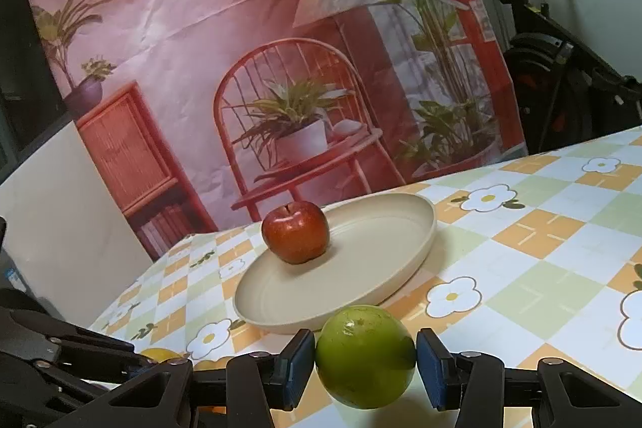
Scrolling through this picture from its upper end, which of the green fruit seen at <364, 348> or the red apple seen at <295, 230> do you come across first?
The red apple
If this picture were rotated 90 degrees clockwise, which of the green fruit seen at <364, 348> or the red apple seen at <295, 230> would be further left?
The green fruit
